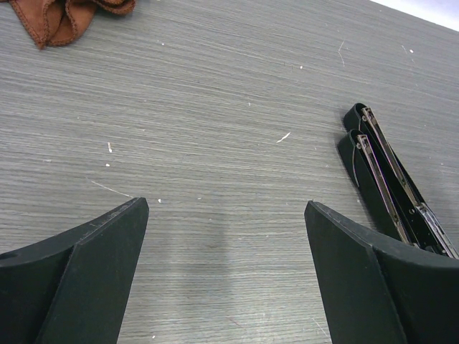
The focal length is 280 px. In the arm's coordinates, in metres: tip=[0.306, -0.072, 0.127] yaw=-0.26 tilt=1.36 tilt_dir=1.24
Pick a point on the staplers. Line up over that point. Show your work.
Staplers: pixel (390, 186)
Where the gripper would land: (186, 246)
Error right in the image ≈ 0.229 m
Error up in the image ≈ 0.080 m
Image right, in the arm's axes = (cos(yaw), sin(yaw)) = (cos(-0.26), sin(-0.26)) = (0.966, -0.257)
Image up, in the arm's axes = (-sin(yaw), cos(yaw)) = (0.257, 0.966)
Move = error right × image right + error up × image up = 0.229 × (0.966, -0.257) + 0.080 × (0.257, 0.966) = (0.242, 0.018) m
Goal = tip + move = (0.306, -0.072) + (0.242, 0.018) = (0.548, -0.054) m
Distance to move = √(0.242² + 0.018²) = 0.243 m
Lined up to begin with (within 0.02 m)? 0.243 ≥ 0.02, so no
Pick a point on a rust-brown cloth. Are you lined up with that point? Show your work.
Rust-brown cloth: pixel (68, 15)
Where the gripper would land: (186, 246)
Error right in the image ≈ -0.137 m
Error up in the image ≈ 0.204 m
Image right, in the arm's axes = (cos(yaw), sin(yaw)) = (cos(-0.26), sin(-0.26)) = (0.966, -0.257)
Image up, in the arm's axes = (-sin(yaw), cos(yaw)) = (0.257, 0.966)
Move = error right × image right + error up × image up = -0.137 × (0.966, -0.257) + 0.204 × (0.257, 0.966) = (-0.080, 0.232) m
Goal = tip + move = (0.306, -0.072) + (-0.080, 0.232) = (0.226, 0.160) m
Distance to move = √((-0.080)² + 0.232²) = 0.245 m
Lined up (within 0.02 m)? 0.245 ≥ 0.02, so no
